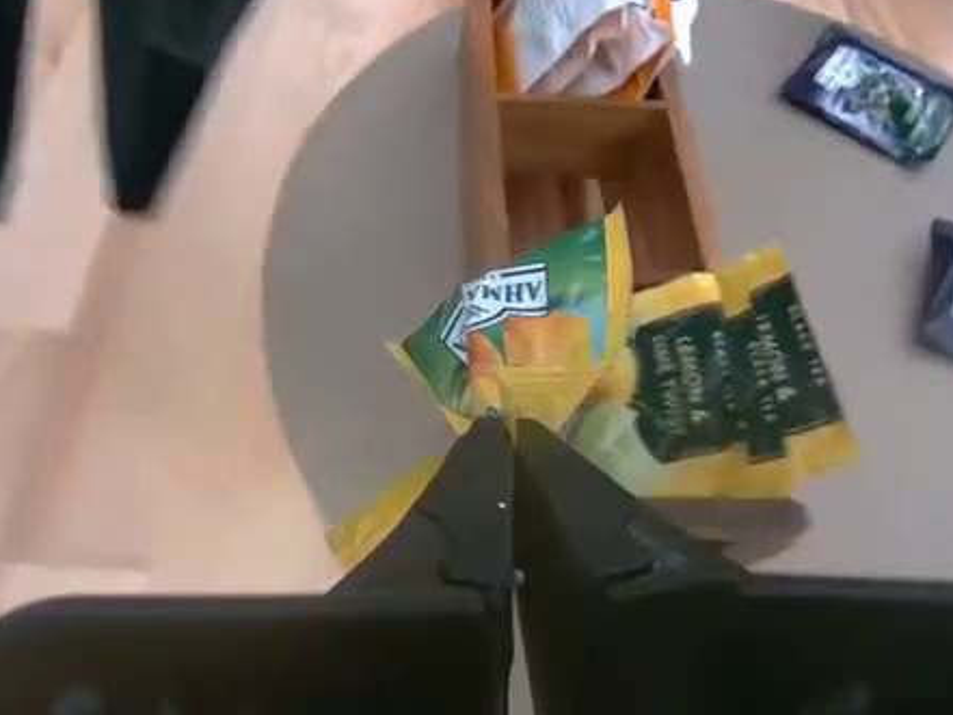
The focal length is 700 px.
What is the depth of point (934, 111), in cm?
33.7
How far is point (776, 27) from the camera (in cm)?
36.6
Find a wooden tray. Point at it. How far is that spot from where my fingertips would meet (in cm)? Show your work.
Where the fingertips would meet: pixel (507, 450), depth ≈ 10.9 cm
Wooden tray: pixel (571, 156), depth ≈ 27.9 cm
Forward = object depth - fingertip depth = 27.9 - 10.9 = 17.0 cm
Right of the fingertips ≈ 4.2 cm
Down from the fingertips ≈ -8.8 cm
Total distance = √(forward² + right² + down²) = √(17.0² + 4.2² + (-8.8)²) = 19.6 cm
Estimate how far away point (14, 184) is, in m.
0.279
